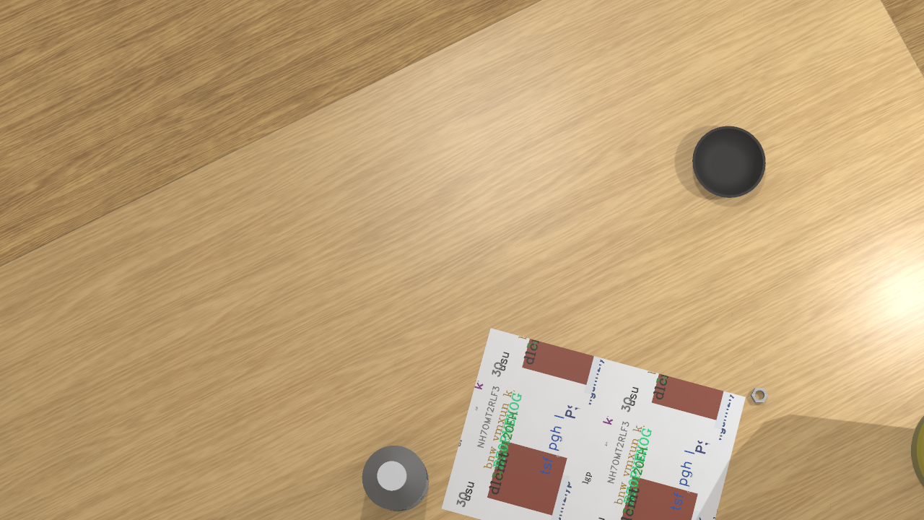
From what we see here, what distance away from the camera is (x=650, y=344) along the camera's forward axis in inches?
81.44

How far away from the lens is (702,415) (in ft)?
6.745

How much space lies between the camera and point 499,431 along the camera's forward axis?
205.5cm

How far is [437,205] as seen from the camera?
209.4 cm

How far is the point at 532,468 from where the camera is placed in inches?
80.65

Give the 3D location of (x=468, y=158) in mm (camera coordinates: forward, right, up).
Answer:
(2102, 8, 116)

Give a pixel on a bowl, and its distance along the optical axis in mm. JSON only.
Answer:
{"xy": [728, 162], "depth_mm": 2095}

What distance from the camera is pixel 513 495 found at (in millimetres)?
2044

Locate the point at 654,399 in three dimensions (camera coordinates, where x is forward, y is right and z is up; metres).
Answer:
(2.059, 0.216, -0.156)

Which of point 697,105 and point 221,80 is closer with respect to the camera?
point 697,105

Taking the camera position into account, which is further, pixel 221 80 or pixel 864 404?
pixel 221 80

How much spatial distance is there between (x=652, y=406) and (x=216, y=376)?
19.39 inches

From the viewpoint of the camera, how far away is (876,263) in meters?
2.081

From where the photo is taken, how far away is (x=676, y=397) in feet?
6.756

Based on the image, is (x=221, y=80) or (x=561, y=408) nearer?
(x=561, y=408)

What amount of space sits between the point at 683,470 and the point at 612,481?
3.18 inches

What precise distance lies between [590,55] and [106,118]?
1.048 meters

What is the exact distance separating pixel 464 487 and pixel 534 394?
0.130m
